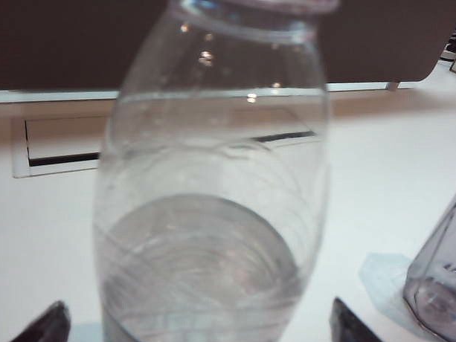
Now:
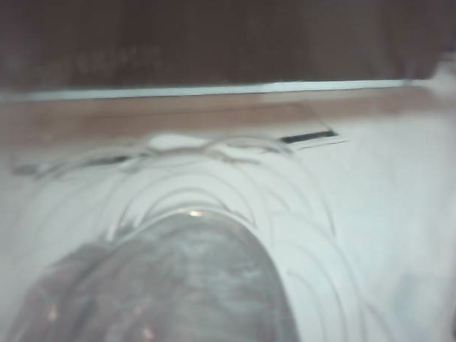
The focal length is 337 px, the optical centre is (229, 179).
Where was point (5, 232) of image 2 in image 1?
[32, 213]
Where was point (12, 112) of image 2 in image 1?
[30, 112]
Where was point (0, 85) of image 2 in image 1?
[19, 89]
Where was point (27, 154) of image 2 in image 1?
[46, 149]
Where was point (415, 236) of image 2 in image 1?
[382, 221]
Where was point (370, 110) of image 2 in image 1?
[353, 112]
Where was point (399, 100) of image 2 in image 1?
[381, 103]
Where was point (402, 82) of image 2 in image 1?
[389, 85]
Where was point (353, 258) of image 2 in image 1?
[326, 238]
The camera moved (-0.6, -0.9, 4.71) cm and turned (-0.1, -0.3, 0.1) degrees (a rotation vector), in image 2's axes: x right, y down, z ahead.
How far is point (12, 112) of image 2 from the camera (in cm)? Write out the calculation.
Same point in image 1: (30, 112)
Lens distortion: small
Without the rotation = (30, 112) rotated by (0.1, 0.3, -0.1) degrees = (32, 112)
Shift in x = 32 - 12 = 20 px
Pixels from centre = 32 - 229 = -197 px
Depth = (focal length * move right - pixels from centre * move ahead) / shift = (337 * (-0.6) - (-197) * 4.71) / 20 = (-202.2 - (-927.87)) / 20 = 725.67 / 20 = 36.3 cm
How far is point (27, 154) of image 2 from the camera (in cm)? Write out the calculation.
Same point in image 1: (46, 149)
Lens distortion: small
Without the rotation = (46, 149) rotated by (0.1, 0.3, -0.1) degrees = (48, 149)
Shift in x = 48 - 27 = 21 px
Pixels from centre = 48 - 229 = -181 px
Depth = (focal length * move right - pixels from centre * move ahead) / shift = (337 * (-0.6) - (-181) * 4.71) / 21 = (-202.2 - (-852.51)) / 21 = 650.31 / 21 = 31.0 cm
